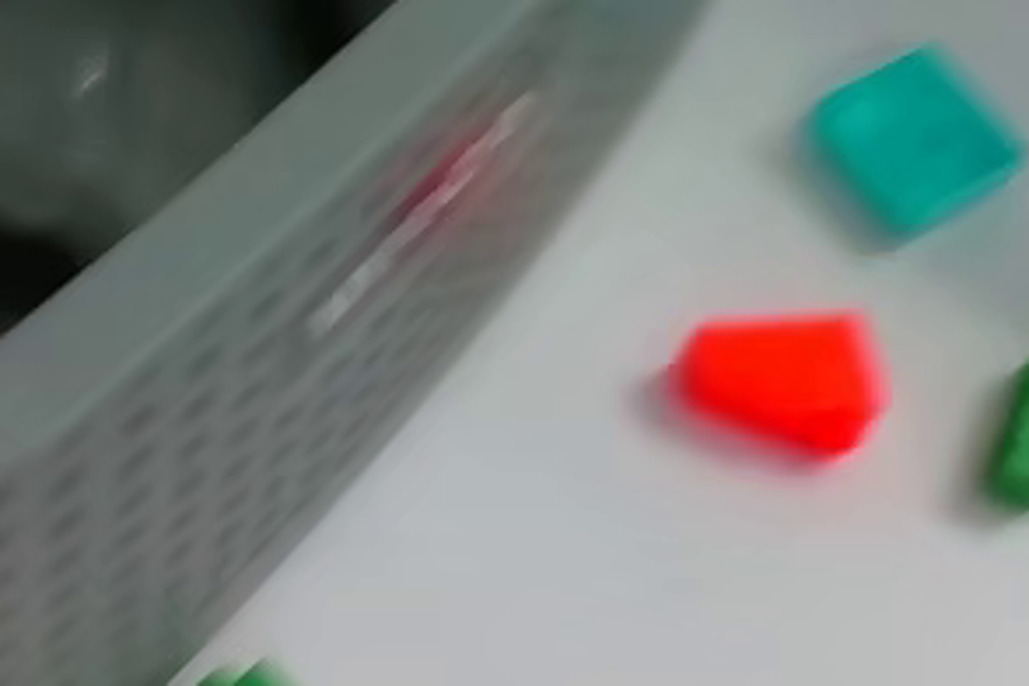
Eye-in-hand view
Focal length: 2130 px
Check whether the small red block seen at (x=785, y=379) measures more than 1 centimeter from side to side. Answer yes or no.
Yes

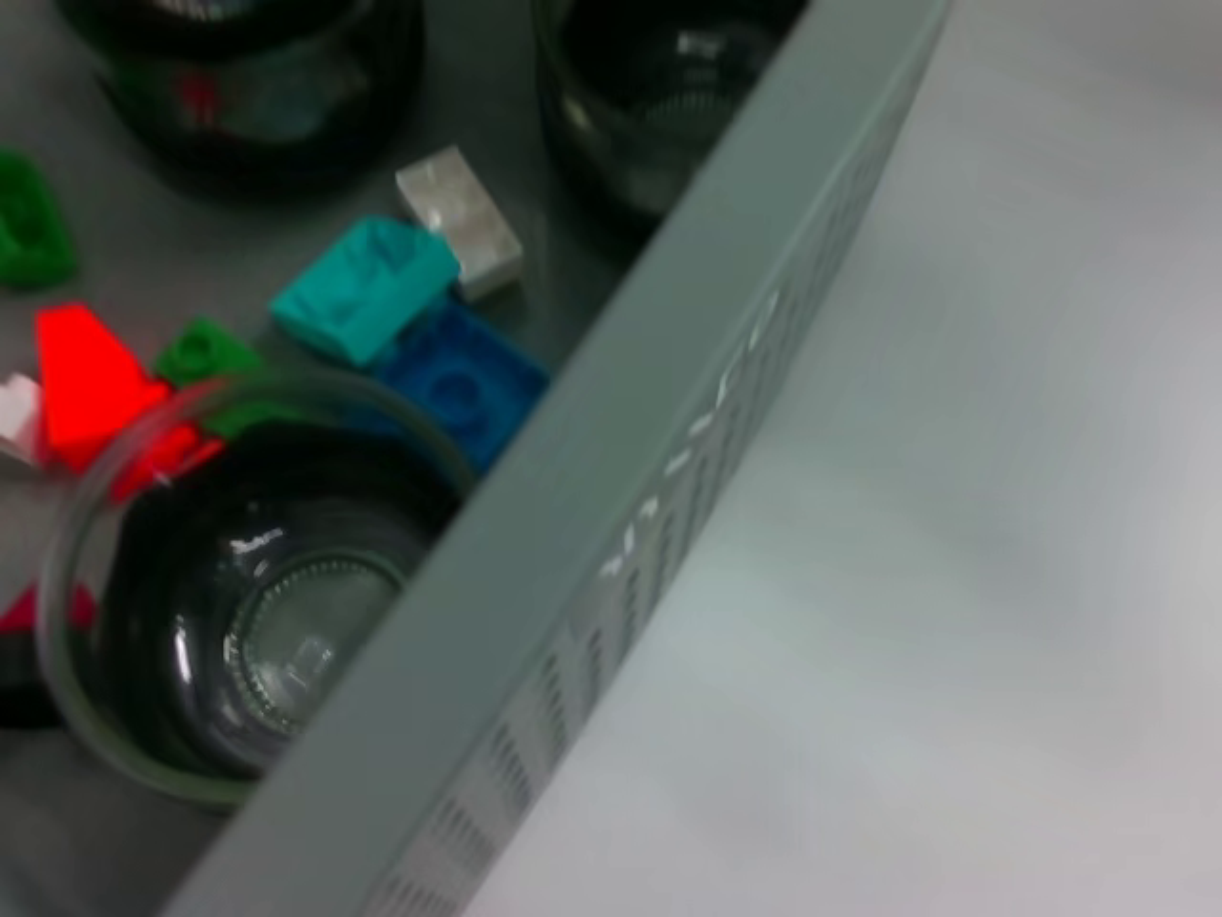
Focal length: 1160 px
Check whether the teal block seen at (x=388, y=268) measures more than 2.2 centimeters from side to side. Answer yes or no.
Yes

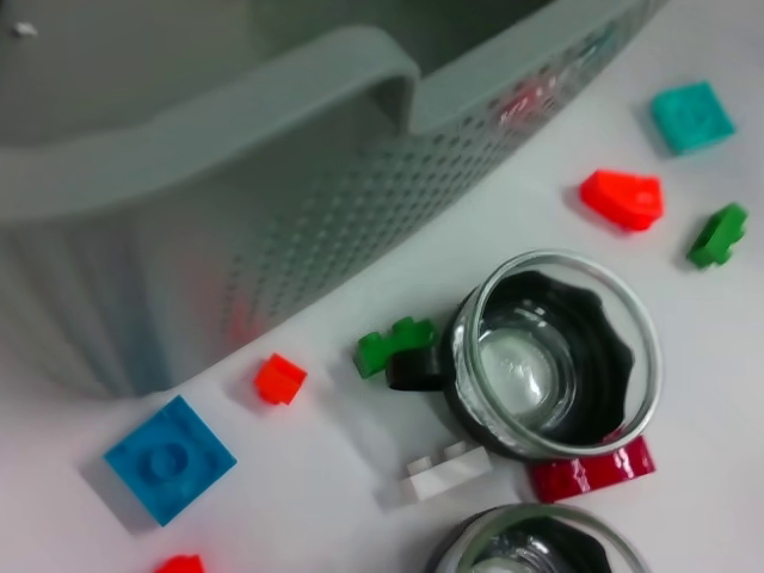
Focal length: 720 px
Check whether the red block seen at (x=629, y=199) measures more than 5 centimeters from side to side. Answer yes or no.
No

